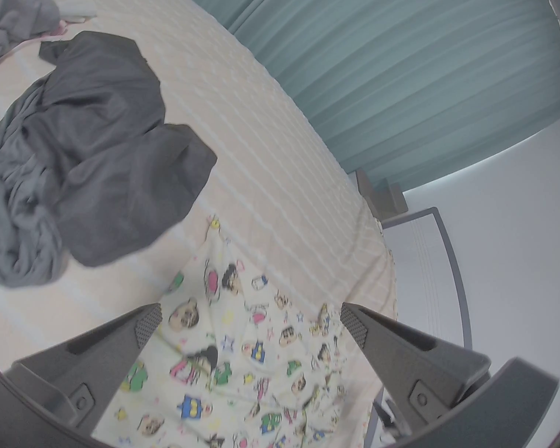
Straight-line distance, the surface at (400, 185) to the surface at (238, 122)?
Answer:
Approximately 154.5 centimetres
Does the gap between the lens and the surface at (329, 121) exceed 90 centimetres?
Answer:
Yes
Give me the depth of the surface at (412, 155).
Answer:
Approximately 129.0 centimetres
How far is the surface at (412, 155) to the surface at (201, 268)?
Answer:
Approximately 164.7 centimetres
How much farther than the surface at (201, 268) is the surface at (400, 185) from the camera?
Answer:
Approximately 123.1 centimetres
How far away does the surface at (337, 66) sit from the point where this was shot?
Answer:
Approximately 95.0 centimetres
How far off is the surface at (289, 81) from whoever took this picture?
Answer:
Approximately 108.0 centimetres
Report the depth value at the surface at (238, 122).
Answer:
Approximately 47.9 centimetres
